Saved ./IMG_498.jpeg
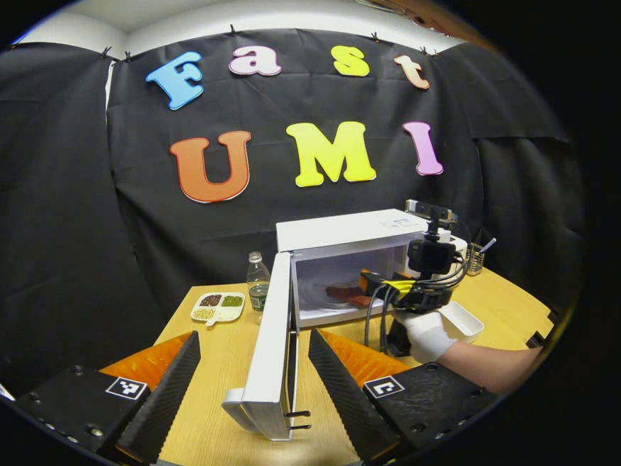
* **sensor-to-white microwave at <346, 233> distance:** 20.0 in
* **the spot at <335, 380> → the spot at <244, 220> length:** 29.8 in
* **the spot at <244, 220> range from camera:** 31.2 in
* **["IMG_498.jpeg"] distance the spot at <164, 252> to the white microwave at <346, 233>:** 26.6 in
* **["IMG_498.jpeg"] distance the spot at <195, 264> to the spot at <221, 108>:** 27.5 in
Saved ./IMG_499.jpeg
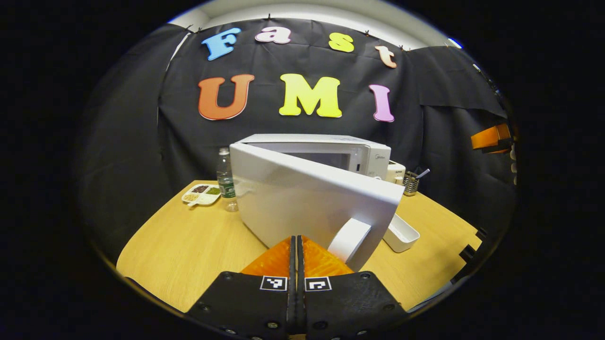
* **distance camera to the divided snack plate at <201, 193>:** 19.0 in
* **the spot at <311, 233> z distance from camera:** 6.6 in
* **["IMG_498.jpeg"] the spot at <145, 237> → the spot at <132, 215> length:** 4.4 in
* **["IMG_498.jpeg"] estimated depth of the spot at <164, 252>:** 28.6 in
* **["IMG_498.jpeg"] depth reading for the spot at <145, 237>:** 27.0 in
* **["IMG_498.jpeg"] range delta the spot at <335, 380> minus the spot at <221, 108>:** -23.7 in
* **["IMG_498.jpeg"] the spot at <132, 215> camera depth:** 25.5 in
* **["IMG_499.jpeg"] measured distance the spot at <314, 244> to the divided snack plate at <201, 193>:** 21.0 in
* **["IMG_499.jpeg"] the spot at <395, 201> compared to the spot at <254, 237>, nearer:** The spot at <395, 201>
